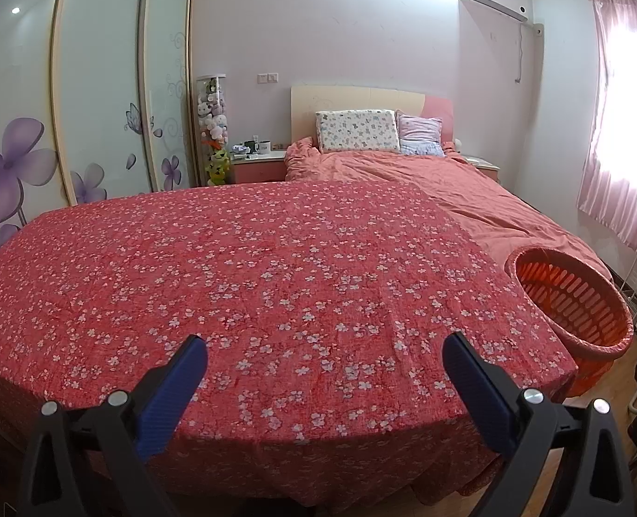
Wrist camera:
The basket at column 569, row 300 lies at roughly 16.1 inches from the camera.
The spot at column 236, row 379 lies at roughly 8.5 inches from the camera.
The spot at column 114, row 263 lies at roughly 14.0 inches from the camera.
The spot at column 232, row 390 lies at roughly 8.1 inches from the camera.
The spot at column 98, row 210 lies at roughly 22.1 inches from the camera.
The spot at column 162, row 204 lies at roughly 22.0 inches from the camera.
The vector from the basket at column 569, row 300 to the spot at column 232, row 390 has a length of 24.3 inches.
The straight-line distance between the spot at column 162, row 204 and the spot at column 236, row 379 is 19.5 inches.
